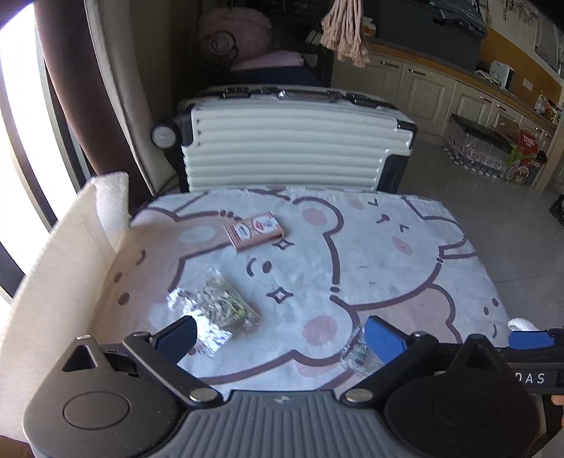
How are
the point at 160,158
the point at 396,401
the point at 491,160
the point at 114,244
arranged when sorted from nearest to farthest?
the point at 396,401, the point at 114,244, the point at 160,158, the point at 491,160

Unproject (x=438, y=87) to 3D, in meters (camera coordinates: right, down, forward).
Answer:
(0.845, -0.914, 1.004)

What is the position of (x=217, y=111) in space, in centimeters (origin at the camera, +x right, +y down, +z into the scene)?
(-11.2, -25.9, 40.7)

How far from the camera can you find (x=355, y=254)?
0.43 metres

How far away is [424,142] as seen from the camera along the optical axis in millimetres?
1268

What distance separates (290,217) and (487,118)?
1.60 metres

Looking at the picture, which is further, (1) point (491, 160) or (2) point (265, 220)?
(1) point (491, 160)

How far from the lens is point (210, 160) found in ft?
1.58

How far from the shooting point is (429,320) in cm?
35.0

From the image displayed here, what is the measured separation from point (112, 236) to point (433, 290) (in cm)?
57.2

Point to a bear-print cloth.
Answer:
[370, 254]

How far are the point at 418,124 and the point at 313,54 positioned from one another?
725mm

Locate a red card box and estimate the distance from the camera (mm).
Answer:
(255,231), 439 mm

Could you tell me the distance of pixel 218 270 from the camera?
0.40 metres

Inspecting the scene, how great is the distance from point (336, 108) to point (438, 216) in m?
0.33

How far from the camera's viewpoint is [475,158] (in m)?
1.06

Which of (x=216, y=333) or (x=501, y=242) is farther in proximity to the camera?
(x=501, y=242)

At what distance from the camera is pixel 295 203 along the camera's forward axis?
506 mm

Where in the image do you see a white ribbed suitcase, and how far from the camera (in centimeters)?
(293, 148), 47.7 centimeters

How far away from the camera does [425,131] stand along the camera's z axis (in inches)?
47.64
